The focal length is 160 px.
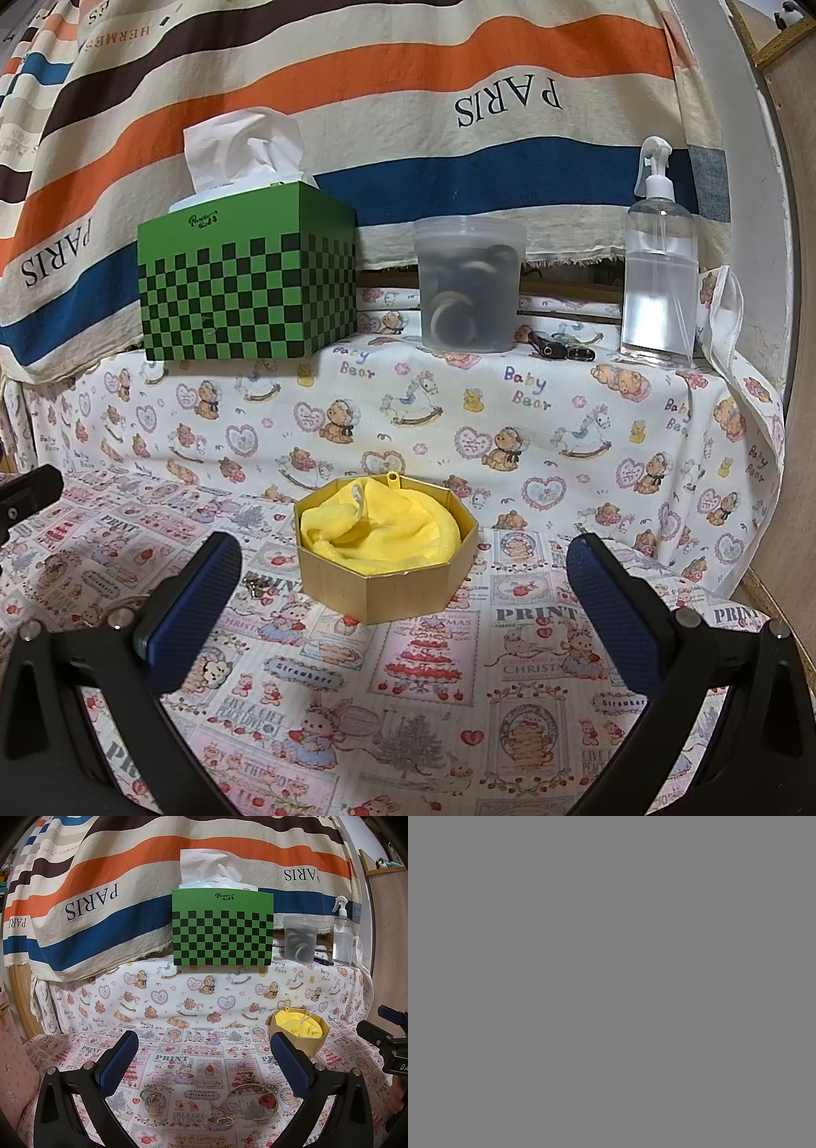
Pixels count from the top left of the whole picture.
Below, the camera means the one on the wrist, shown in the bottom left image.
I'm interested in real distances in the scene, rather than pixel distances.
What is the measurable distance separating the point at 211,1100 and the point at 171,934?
32.0 cm

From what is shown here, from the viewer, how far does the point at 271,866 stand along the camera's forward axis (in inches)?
11.05

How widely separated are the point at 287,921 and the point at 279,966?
117 mm

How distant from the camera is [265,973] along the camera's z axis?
0.940 ft

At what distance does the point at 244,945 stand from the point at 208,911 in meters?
0.080

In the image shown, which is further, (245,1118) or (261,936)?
(261,936)

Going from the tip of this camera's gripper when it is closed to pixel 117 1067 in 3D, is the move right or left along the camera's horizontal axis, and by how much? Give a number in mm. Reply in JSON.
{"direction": "left", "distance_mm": 48}

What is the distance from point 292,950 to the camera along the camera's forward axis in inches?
12.12

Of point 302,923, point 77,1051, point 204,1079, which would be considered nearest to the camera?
point 204,1079

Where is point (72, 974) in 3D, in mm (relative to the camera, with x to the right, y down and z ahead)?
(-286, -27, 254)

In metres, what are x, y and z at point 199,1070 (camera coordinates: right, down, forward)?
(-0.005, 0.123, 0.208)

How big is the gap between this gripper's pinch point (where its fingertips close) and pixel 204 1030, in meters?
0.192

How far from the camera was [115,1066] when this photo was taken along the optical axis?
0.223 ft

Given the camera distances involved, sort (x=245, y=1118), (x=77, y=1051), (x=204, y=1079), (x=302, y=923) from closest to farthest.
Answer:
(x=245, y=1118)
(x=204, y=1079)
(x=77, y=1051)
(x=302, y=923)

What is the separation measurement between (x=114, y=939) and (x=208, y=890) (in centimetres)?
19.3

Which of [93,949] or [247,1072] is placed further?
[93,949]

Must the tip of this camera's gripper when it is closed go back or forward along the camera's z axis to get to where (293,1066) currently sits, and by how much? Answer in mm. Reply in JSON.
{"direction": "back", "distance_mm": 62}

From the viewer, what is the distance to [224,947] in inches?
9.89

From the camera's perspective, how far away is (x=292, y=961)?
0.293 metres

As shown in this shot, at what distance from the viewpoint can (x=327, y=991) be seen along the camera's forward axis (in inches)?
11.60

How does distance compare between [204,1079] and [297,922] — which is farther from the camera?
[297,922]

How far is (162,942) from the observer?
317 millimetres

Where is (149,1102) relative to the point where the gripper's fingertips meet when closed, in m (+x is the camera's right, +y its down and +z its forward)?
(-0.066, 0.109, 0.018)

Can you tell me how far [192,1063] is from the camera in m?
0.221

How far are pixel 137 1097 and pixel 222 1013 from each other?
0.725 ft

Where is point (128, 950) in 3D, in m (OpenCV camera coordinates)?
(-0.148, -0.072, 0.281)

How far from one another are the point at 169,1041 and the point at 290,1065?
241 mm
